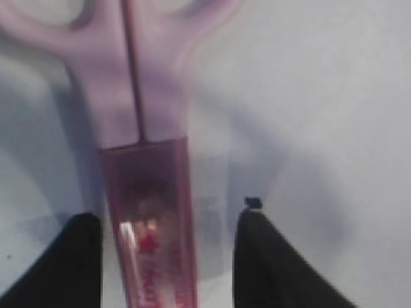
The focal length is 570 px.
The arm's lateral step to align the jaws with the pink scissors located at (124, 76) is 0.9 cm to the left.
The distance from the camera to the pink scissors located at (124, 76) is 11.1 cm.
